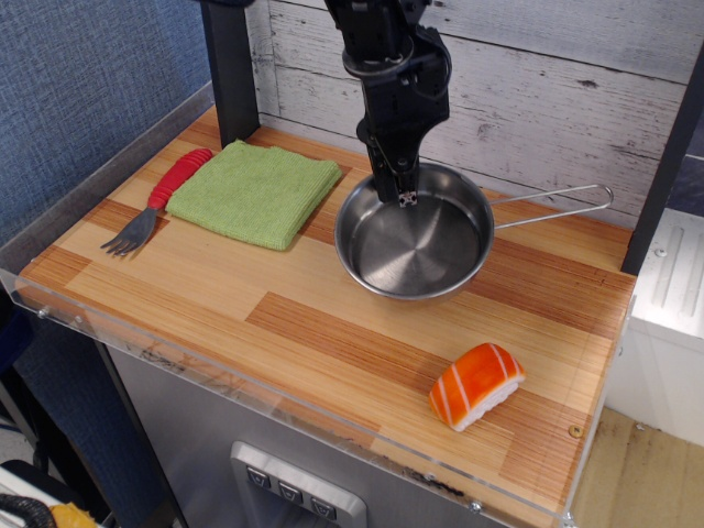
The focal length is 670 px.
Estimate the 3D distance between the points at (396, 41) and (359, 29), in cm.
2.1
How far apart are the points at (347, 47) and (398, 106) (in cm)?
4.5
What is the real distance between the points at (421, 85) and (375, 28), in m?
0.046
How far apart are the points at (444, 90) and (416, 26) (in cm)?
4.1
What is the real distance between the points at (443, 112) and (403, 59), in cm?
4.8
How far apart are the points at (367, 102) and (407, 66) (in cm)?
3.1
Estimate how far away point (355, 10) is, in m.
0.342
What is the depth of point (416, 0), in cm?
35.0
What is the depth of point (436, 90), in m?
0.380
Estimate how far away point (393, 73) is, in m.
0.360
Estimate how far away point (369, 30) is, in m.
0.348
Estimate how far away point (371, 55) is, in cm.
36.0
